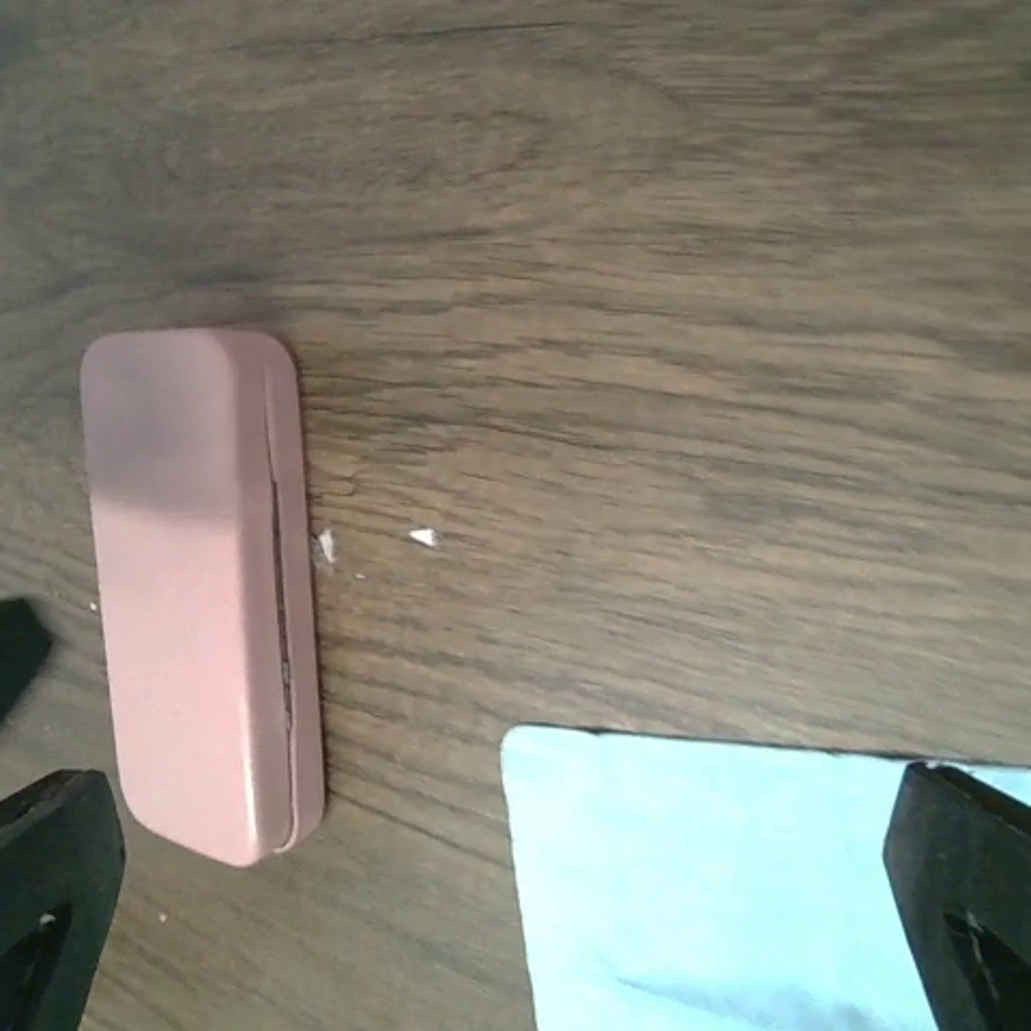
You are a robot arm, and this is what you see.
the case near column 194, row 602 measured length (centimeters): 16.2
farther from lens, the case near column 194, row 602 or the cloth near column 774, row 881: case
